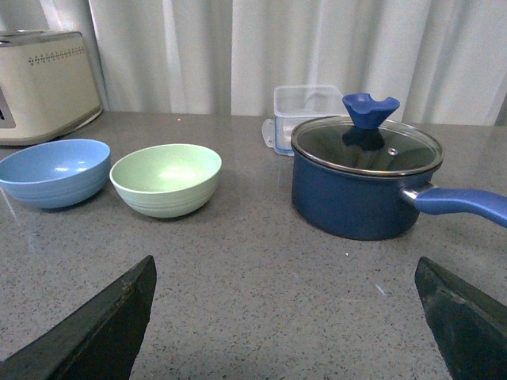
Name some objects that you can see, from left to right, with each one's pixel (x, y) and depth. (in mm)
beige toaster: [48, 90]; 558 mm
blue bowl: [59, 173]; 447 mm
green bowl: [170, 180]; 436 mm
clear plastic container: [294, 105]; 711 mm
blue pot with lid: [363, 174]; 295 mm
white curtain: [444, 62]; 649 mm

